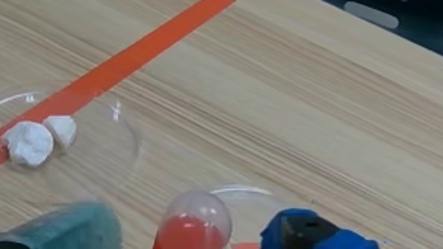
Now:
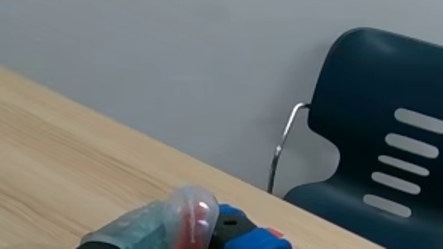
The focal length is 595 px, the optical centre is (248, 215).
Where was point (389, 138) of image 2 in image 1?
out of view
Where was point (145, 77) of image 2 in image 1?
out of view
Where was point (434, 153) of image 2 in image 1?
out of view
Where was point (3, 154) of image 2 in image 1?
out of view
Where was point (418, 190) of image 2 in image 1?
out of view
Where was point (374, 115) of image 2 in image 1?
out of view
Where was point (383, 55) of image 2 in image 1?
out of view
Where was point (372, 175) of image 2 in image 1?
out of view
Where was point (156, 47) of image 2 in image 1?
out of view
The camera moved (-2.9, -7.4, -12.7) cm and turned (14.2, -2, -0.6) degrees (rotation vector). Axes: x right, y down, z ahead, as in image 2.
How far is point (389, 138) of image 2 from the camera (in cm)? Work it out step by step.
Match in image 1: out of view, so can't triangulate
Depth ≈ 123.2 cm
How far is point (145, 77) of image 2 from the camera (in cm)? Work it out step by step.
Match in image 1: out of view, so can't triangulate
Depth ≈ 127.5 cm
